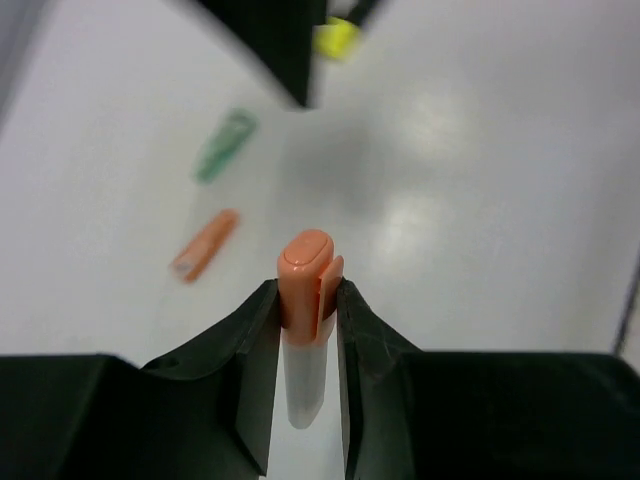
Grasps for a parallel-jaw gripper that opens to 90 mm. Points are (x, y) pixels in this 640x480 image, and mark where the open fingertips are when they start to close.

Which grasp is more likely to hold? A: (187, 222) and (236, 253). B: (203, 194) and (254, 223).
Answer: A

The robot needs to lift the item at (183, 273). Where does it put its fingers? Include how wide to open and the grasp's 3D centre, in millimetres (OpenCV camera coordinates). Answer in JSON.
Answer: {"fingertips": [[192, 229], [222, 257]], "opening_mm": 46, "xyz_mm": [-118, 3, 398]}

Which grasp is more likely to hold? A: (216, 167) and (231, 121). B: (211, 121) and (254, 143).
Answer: B

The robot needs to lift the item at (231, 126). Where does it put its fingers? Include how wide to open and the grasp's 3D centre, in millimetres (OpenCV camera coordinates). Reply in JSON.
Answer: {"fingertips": [[202, 123], [254, 154]], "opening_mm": 73, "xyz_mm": [-100, -107, 410]}

